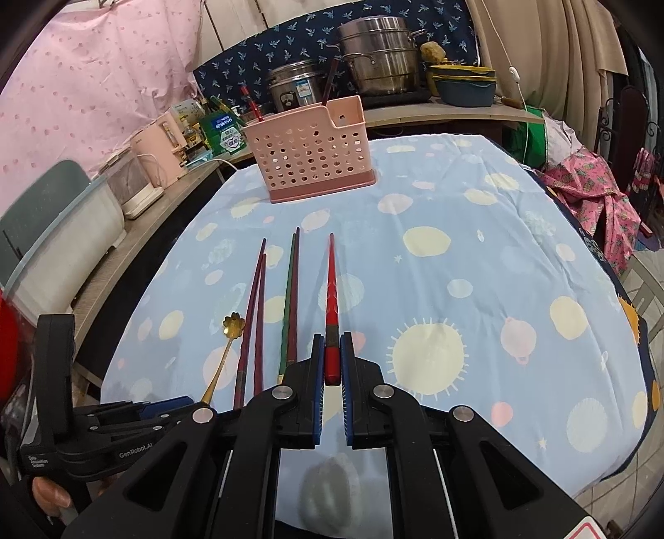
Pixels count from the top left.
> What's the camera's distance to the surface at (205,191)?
Around 76.2 centimetres.
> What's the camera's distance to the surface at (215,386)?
Around 21.1 centimetres.
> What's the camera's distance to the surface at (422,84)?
Around 74.6 centimetres.
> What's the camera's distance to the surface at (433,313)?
Around 21.0 centimetres.
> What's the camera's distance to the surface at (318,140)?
Around 34.6 centimetres.
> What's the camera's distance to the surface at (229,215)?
Around 43.8 centimetres.
